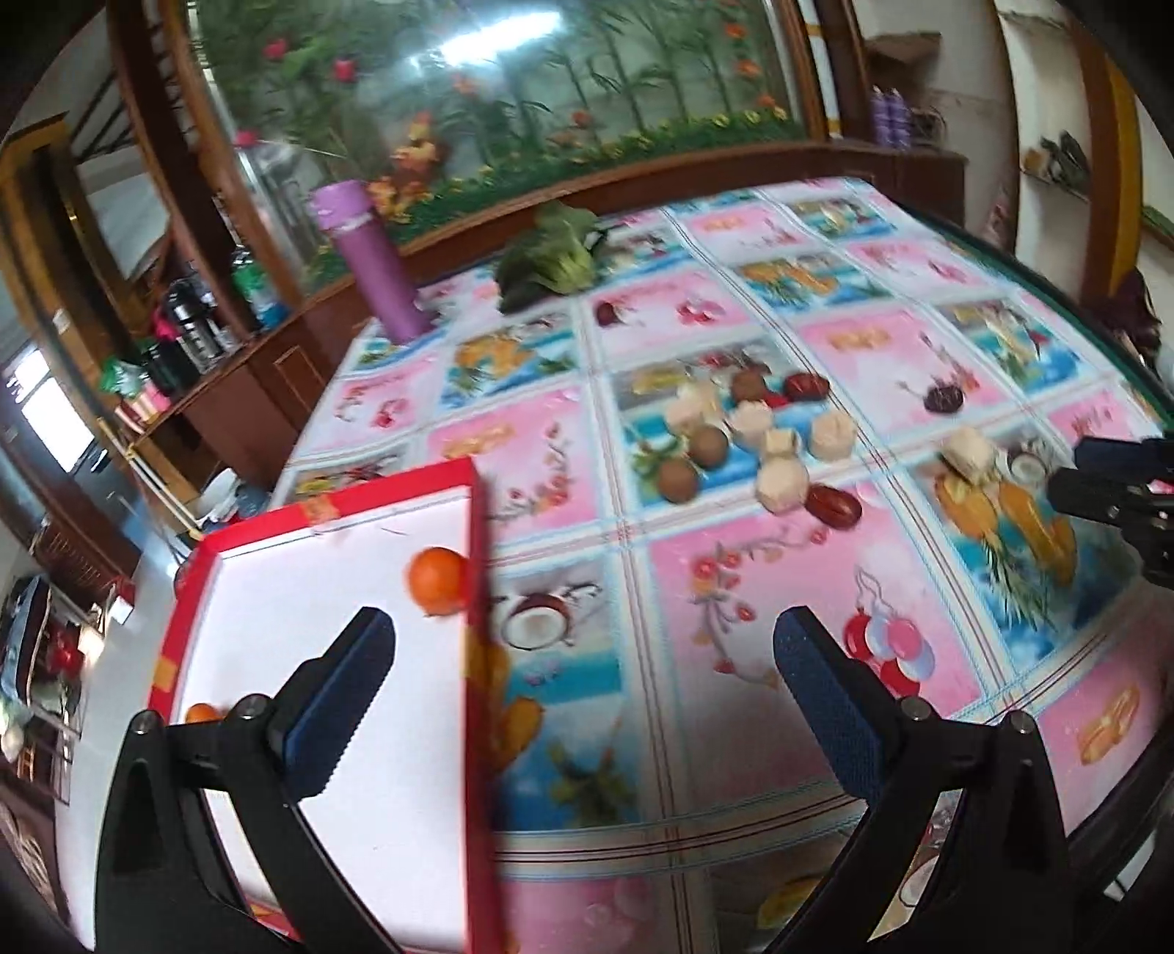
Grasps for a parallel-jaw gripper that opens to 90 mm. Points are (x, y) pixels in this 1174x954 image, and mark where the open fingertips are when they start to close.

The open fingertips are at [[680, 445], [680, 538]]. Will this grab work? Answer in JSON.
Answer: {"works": false, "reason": "blocked"}

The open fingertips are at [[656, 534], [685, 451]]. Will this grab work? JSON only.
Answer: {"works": false, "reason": "blocked"}

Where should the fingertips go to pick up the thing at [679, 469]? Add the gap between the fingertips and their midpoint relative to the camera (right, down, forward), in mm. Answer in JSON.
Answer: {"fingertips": [[652, 455], [705, 525]], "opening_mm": 57, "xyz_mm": [49, 2, 227]}

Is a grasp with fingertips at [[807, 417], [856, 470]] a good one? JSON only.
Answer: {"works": true}

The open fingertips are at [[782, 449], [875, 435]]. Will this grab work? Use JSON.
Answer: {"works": false, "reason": "blocked"}

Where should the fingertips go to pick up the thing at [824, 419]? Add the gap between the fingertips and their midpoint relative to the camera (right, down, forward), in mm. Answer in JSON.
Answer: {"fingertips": [[791, 436], [872, 450]], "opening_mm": 47, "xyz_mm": [134, -22, 216]}

